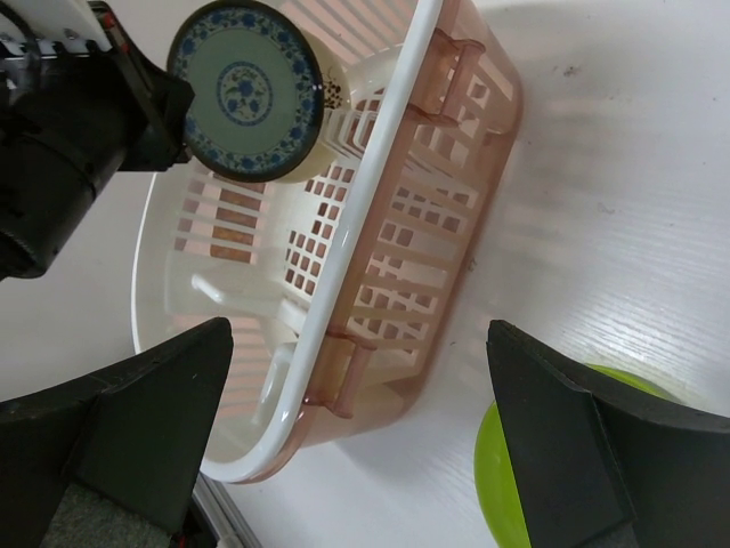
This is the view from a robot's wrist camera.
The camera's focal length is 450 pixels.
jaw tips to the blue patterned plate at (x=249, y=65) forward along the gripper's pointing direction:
12 in
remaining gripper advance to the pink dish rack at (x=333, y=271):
3 in
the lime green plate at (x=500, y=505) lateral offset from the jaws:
Right 4 in
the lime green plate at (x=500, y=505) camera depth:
12 in
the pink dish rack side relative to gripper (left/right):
Left
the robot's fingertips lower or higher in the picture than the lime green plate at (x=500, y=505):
Higher
